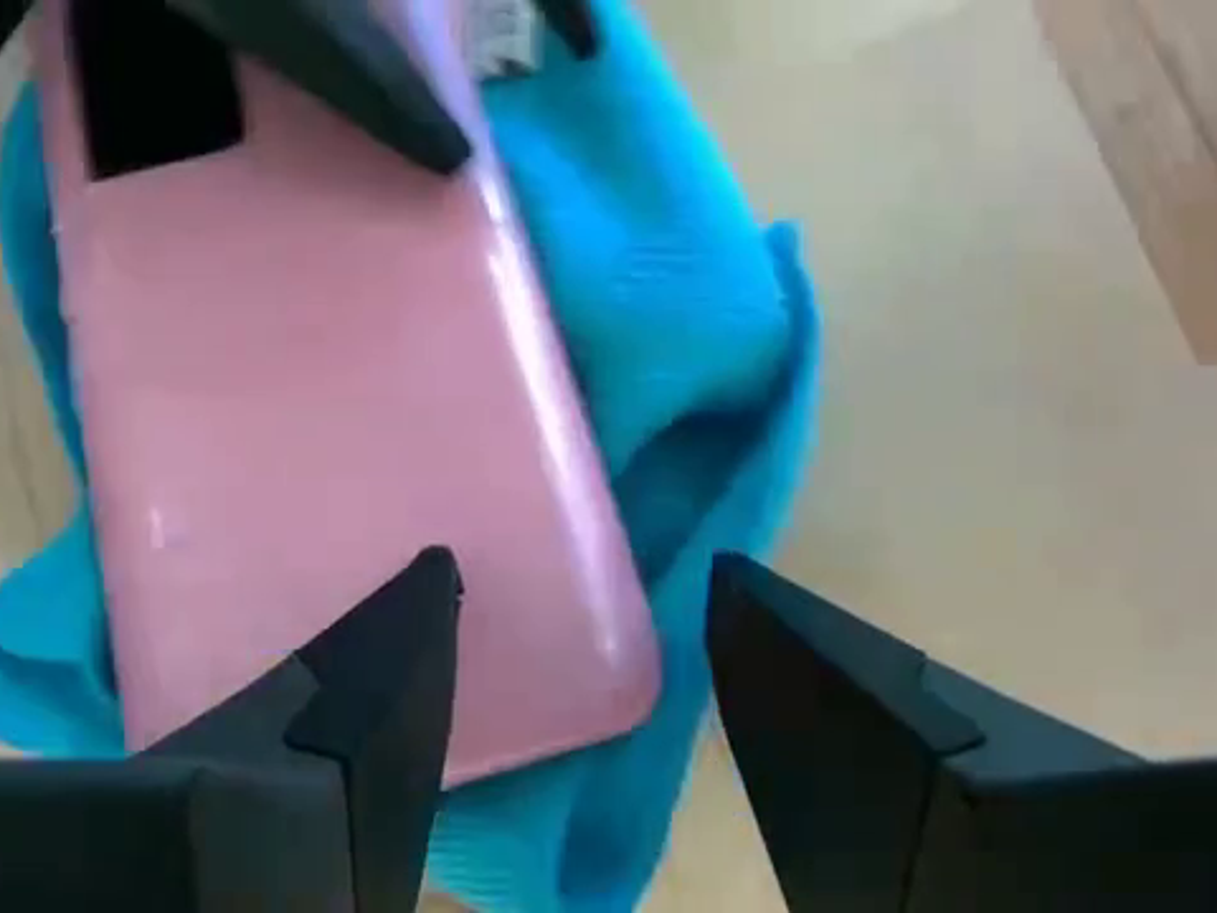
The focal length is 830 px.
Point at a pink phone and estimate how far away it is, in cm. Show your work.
Position in the image: (335, 422)
Edges: (85, 416), (562, 349)
Size in the image = √((562 − 85)² + (416 − 349)²) = 482 px
Actual size ≈ 7.1 cm
Depth = focal length × actual size ÷ size in the image = 830 × 7.1 ÷ 482 = 12.2 cm
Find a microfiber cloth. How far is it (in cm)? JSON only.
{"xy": [678, 292], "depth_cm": 12.3}
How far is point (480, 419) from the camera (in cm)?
11.4
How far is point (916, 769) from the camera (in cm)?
6.1
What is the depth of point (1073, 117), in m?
0.134
